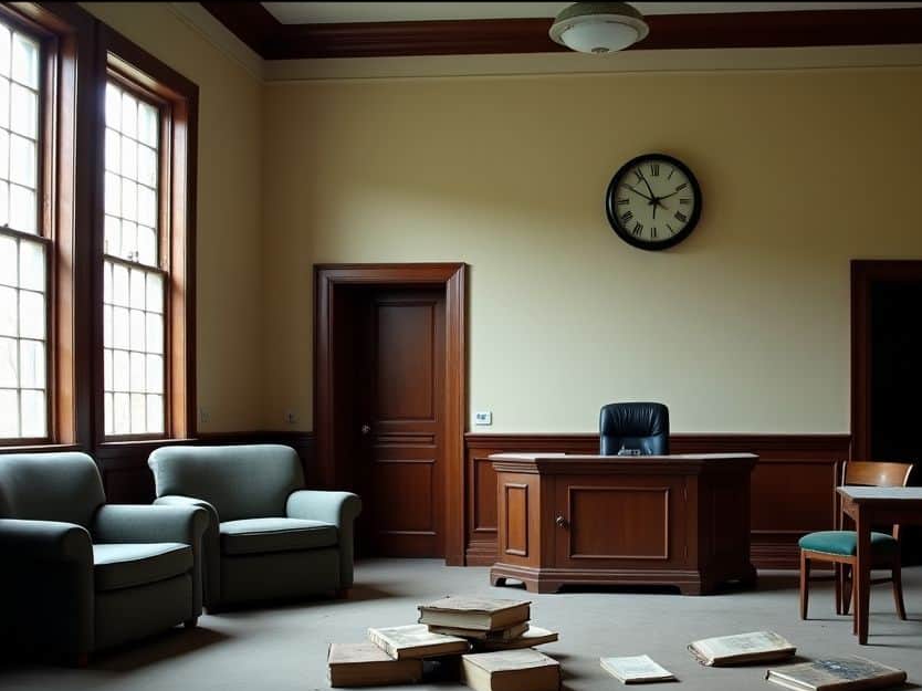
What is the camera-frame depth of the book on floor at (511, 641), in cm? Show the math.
Edges: (475, 643), (559, 636)
Actual size across the view ≈ 36.8 cm
Apparent size = √((559 - 475)² + (643 - 636)²) = 84 px
Focal length ≈ 1010 px
Depth = focal length · actual size / apparent size = 1010 · 36.8 / 84 = 442.5 cm
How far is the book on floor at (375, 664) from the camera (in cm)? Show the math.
Edges: (327, 667), (422, 661)
Actual size across the view ≈ 38.7 cm
Apparent size = √((422 - 327)² + (667 - 661)²) = 95 px
Depth = focal length · actual size / apparent size = 1010 · 38.7 / 95 = 411.4 cm
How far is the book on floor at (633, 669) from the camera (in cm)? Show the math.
Edges: (600, 660), (675, 680)
Actual size across the view ≈ 33.2 cm
Apparent size = √((675 - 600)² + (680 - 660)²) = 78 px
Depth = focal length · actual size / apparent size = 1010 · 33.2 / 78 = 429.9 cm
